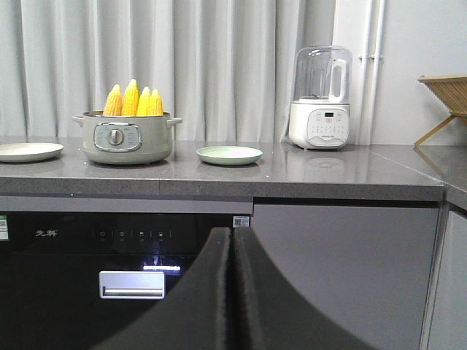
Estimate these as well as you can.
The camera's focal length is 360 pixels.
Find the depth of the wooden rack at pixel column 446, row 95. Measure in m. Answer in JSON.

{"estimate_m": 1.325}

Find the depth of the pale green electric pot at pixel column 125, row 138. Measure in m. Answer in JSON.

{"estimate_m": 0.918}

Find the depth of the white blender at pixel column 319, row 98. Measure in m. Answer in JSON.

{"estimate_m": 1.330}

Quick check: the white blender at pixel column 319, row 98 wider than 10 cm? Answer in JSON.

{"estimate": true}

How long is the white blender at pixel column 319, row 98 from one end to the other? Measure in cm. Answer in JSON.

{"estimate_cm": 36.1}

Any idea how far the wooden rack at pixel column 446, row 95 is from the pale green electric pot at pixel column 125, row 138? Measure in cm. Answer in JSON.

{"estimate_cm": 113.6}

